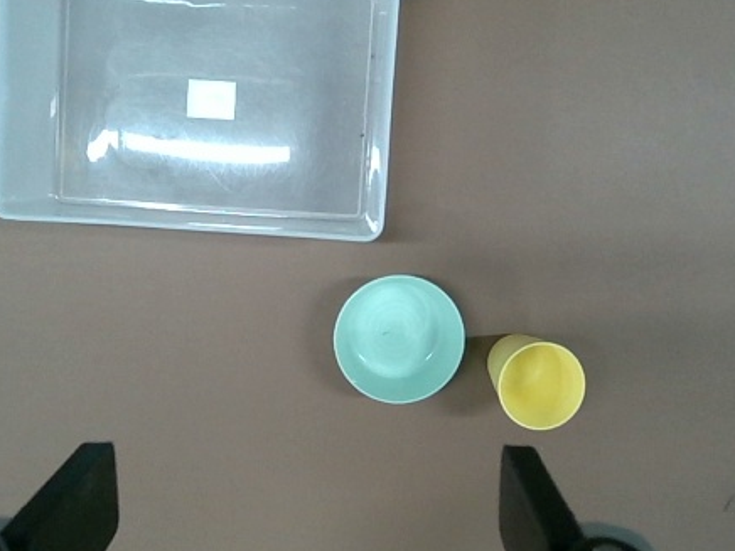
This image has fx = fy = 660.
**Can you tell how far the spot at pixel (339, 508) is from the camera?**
26.3 in

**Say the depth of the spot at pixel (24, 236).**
24.3 in

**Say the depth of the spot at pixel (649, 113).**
24.9 in

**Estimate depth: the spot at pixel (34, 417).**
25.2 in

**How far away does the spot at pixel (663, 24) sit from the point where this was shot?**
24.4 in

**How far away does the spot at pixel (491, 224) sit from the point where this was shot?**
25.1 in

